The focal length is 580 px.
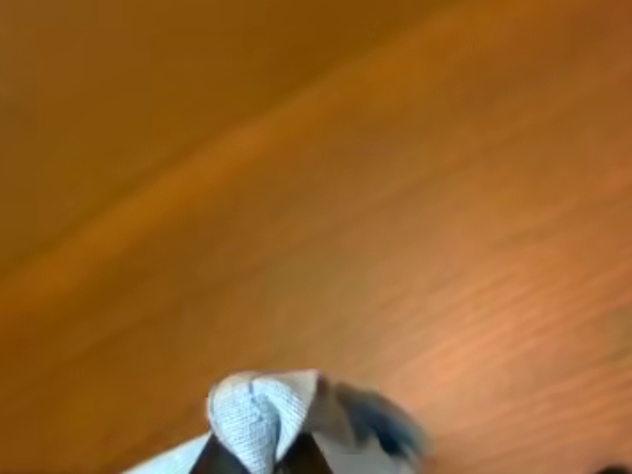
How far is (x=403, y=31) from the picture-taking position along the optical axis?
0.617m

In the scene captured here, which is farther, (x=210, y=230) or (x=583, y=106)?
(x=210, y=230)

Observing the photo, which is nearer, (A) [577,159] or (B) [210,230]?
(A) [577,159]

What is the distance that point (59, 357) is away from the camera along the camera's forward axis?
62.5cm

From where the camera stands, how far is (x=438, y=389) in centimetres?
49.1

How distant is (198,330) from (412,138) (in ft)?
0.940

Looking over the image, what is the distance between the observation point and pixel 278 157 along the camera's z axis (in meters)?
0.619

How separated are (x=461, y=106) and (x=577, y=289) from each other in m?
0.202

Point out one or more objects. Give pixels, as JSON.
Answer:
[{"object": "shirt", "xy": [257, 412]}]

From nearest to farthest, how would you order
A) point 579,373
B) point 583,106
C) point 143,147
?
point 579,373 → point 583,106 → point 143,147

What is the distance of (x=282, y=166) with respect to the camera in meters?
0.614

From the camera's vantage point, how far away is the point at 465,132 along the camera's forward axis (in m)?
0.560

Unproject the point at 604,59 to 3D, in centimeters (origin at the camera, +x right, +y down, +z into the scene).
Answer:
(25.7, -15.9, 54.1)

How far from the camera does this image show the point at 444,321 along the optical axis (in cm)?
50.8

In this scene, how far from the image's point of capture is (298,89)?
0.633 metres

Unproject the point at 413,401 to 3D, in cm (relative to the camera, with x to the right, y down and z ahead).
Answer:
(8.0, 13.8, 49.4)

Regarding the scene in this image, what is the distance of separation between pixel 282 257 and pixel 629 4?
0.395 m

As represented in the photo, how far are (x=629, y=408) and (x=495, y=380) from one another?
0.093 meters
